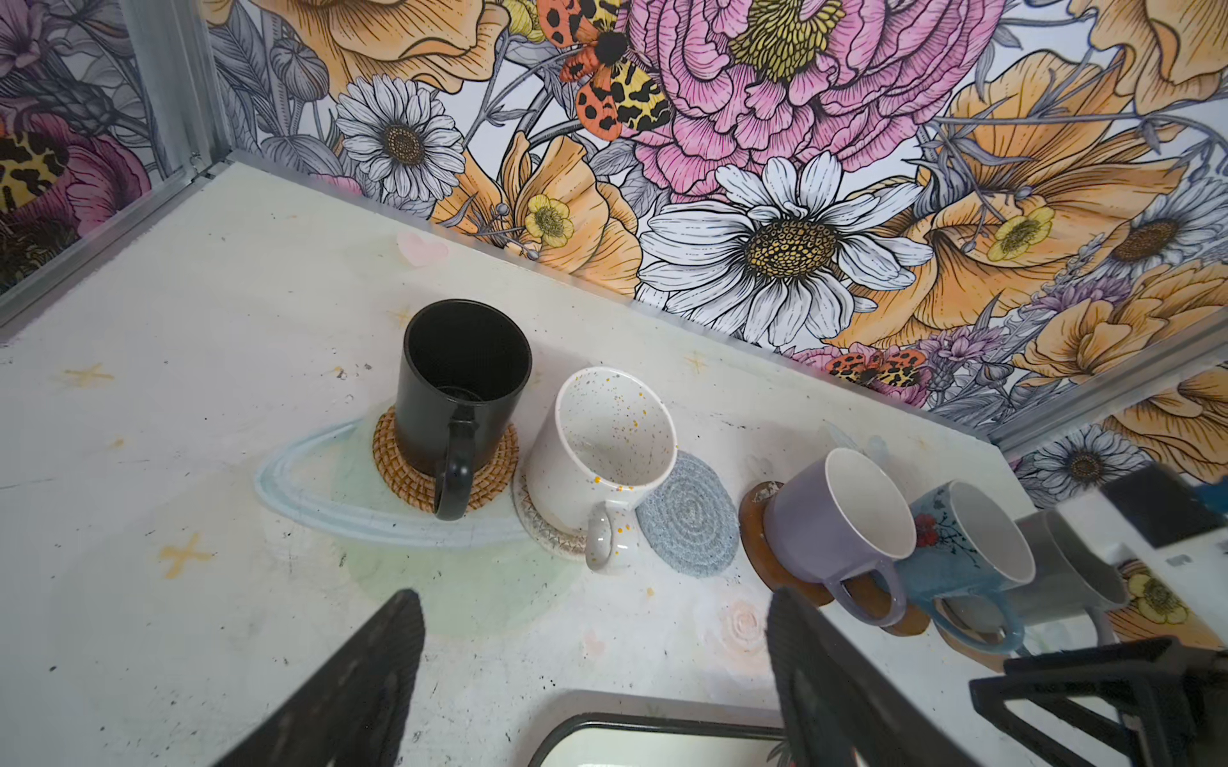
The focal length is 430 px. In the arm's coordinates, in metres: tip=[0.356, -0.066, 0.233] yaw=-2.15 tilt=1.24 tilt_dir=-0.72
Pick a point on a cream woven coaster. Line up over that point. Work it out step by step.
Cream woven coaster: at (538, 525)
Going straight down, the gripper lands at: (446, 731)
Offset right in the picture ≈ 0.040 m
Offset up in the picture ≈ 0.116 m
Picture right, in the arm's axes = (cos(yaw), sin(yaw)) = (cos(-2.15), sin(-2.15)) = (-0.547, -0.837)
Picture up, in the arm's axes = (-sin(yaw), cos(yaw)) = (0.837, -0.547)
Move = offset right × picture right + offset up × picture up = 0.040 × (-0.547, -0.837) + 0.116 × (0.837, -0.547) = (0.075, -0.097) m
Target = tip + move = (0.356, -0.066) + (0.075, -0.097) = (0.431, -0.163) m
Distance to move = √(0.075² + (-0.097)²) = 0.123 m
Lined up already (within 0.02 m)? 0.123 ≥ 0.02, so no
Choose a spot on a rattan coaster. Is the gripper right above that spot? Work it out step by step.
Rattan coaster: at (398, 465)
Going straight down, the gripper lands at: (446, 731)
Offset right in the picture ≈ -0.067 m
Offset up in the picture ≈ 0.140 m
Picture right, in the arm's axes = (cos(yaw), sin(yaw)) = (cos(-2.15), sin(-2.15)) = (-0.547, -0.837)
Picture up, in the arm's axes = (-sin(yaw), cos(yaw)) = (0.837, -0.547)
Move = offset right × picture right + offset up × picture up = -0.067 × (-0.547, -0.837) + 0.140 × (0.837, -0.547) = (0.154, -0.021) m
Target = tip + move = (0.356, -0.066) + (0.154, -0.021) = (0.510, -0.087) m
Distance to move = √(0.154² + (-0.021)²) = 0.155 m
Lined up (within 0.02 m)? 0.155 ≥ 0.02, so no
